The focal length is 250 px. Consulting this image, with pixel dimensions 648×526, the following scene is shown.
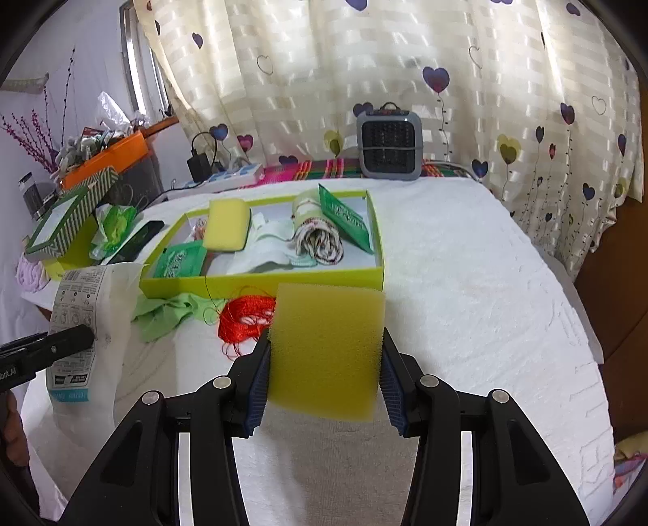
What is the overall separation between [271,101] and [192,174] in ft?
0.831

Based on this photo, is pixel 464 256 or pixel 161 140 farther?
pixel 161 140

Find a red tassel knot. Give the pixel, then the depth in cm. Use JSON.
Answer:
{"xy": [242, 319], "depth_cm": 21.7}

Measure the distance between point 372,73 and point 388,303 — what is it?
1.538ft

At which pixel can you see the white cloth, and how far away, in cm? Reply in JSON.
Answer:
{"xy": [465, 307], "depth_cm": 19.7}

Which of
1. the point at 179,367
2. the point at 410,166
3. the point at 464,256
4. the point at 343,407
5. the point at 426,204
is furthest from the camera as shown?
the point at 410,166

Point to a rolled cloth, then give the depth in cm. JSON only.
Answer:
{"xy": [316, 239], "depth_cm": 23.1}

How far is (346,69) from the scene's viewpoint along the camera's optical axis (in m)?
0.387

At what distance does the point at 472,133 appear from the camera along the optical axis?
0.408 m

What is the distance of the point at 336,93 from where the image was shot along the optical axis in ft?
1.430

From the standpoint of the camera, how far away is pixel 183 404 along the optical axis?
0.217ft

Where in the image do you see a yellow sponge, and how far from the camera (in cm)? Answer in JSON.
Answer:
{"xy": [326, 347], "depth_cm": 9.9}

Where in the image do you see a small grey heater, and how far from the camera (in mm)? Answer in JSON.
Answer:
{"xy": [388, 146], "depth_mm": 386}

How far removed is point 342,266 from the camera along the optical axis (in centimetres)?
25.2

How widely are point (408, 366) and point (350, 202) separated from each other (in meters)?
0.263

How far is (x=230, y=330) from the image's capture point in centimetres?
20.7

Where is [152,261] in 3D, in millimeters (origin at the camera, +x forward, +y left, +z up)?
(266, 219, 12)

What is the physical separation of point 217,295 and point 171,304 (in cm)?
6.0

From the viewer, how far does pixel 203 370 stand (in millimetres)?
185

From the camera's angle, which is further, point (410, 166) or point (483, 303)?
point (410, 166)

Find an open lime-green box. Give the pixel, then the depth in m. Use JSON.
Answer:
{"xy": [259, 278], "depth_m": 0.212}

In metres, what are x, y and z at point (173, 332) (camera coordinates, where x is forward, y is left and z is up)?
(0.218, 0.154, -0.063)

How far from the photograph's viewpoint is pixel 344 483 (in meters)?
0.111
